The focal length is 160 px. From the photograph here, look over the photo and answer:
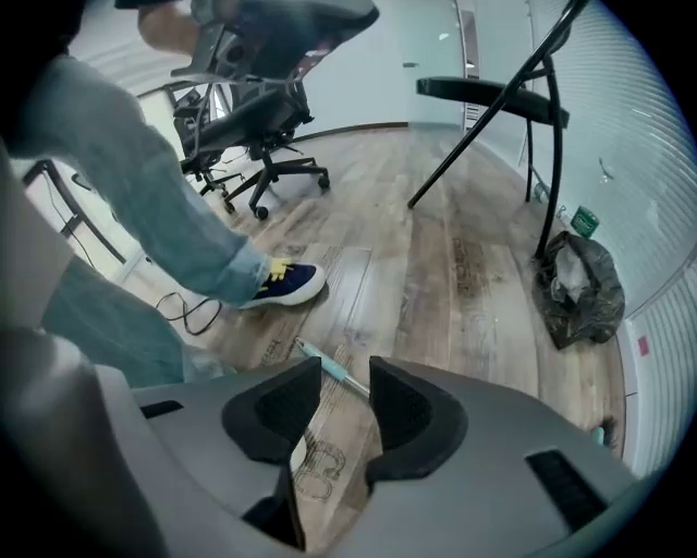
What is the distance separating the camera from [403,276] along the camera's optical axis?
36.9 cm

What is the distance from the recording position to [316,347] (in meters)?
0.299

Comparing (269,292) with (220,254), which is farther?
(269,292)

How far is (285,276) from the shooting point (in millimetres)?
348

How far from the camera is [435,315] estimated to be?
299 millimetres

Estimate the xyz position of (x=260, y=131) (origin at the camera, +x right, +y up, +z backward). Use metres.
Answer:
(-0.395, 0.659, -0.555)

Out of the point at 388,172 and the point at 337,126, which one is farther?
the point at 337,126

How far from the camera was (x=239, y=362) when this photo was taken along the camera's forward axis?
0.971ft

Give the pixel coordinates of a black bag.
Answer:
(577, 289)

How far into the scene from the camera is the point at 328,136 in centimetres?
231.8

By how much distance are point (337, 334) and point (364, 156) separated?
1.294 metres

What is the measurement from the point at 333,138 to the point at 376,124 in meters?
0.929

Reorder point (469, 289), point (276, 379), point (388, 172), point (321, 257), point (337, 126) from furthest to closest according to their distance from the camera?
1. point (337, 126)
2. point (388, 172)
3. point (321, 257)
4. point (469, 289)
5. point (276, 379)

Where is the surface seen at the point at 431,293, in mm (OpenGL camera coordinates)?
(180, -38, -329)

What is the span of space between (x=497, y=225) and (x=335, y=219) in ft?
1.883

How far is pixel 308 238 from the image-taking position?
0.523m

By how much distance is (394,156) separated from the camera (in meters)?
1.002

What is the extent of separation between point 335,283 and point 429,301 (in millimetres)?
211
